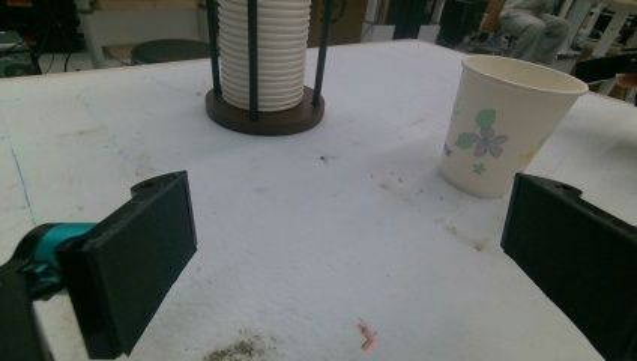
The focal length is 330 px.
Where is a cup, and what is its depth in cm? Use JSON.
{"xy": [516, 97], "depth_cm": 18.2}
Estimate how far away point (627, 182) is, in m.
0.27
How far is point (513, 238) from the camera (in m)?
0.09
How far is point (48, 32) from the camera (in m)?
1.82
